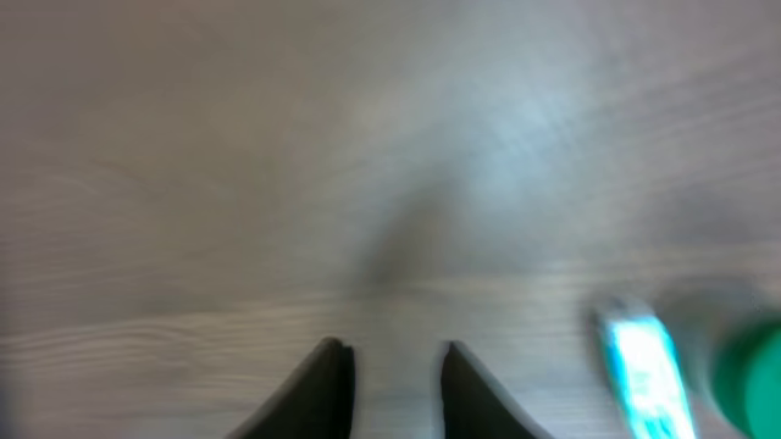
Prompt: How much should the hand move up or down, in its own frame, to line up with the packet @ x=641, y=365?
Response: Down 86 millimeters.

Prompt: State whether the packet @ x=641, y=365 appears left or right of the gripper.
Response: Right.

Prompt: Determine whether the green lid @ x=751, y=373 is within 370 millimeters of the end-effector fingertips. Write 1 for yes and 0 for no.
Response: 1

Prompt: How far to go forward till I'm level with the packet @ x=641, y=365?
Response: 80 millimeters.

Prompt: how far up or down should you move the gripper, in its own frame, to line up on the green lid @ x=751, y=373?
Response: Down 57 millimeters.

